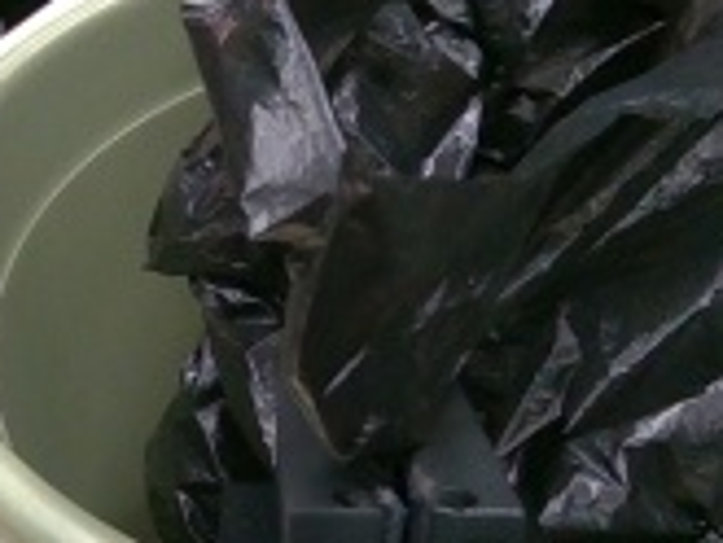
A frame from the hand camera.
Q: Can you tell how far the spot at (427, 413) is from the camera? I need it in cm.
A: 8.7
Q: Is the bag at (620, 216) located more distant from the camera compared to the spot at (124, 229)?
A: nope
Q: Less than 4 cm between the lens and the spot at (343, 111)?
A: nope
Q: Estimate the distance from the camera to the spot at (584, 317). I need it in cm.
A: 10.4
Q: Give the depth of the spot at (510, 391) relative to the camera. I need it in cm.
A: 10.1
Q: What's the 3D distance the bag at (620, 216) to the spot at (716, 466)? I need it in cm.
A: 2.8
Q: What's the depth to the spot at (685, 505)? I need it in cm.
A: 10.2
